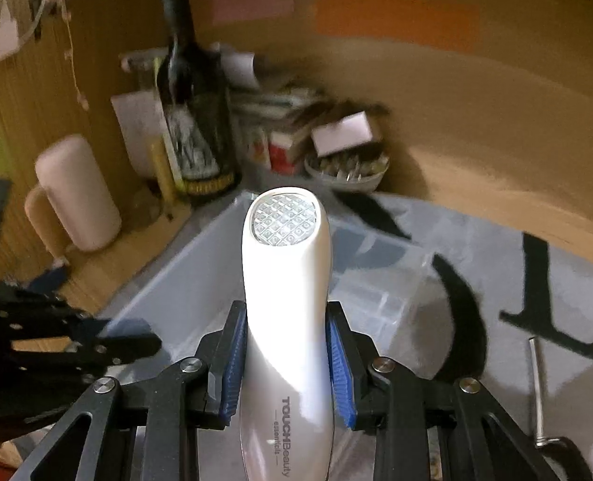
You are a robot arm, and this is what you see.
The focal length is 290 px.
<question>How far into the scene is the white wand at column 288, row 351, counting from the camera? Reply in plain English.</question>
<answer>Roughly 3.7 in.</answer>
<question>Is the bin at column 197, row 276 located more distant from the camera compared to the white mug at column 74, row 196? True or false?</question>
<answer>false</answer>
<question>Could you estimate how far point column 523, row 341 is from the camera? Reply in plain English.</question>
<answer>I'd estimate 7.7 in.</answer>
